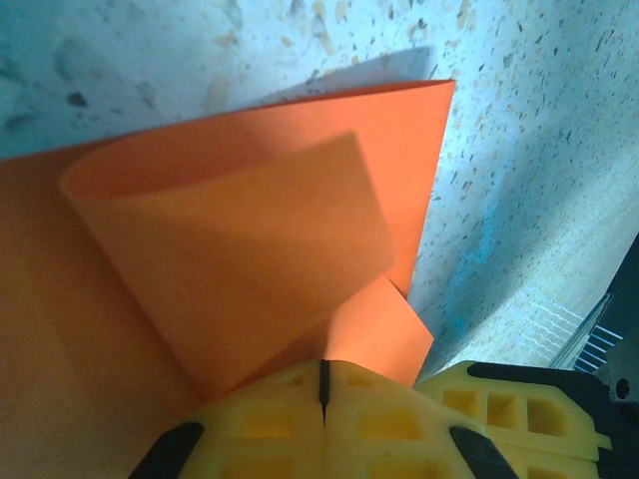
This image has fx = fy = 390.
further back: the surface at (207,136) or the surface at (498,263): the surface at (498,263)
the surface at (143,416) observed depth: 63mm
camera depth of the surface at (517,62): 97mm
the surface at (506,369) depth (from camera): 127mm
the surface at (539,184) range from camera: 148mm
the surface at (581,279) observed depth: 321mm
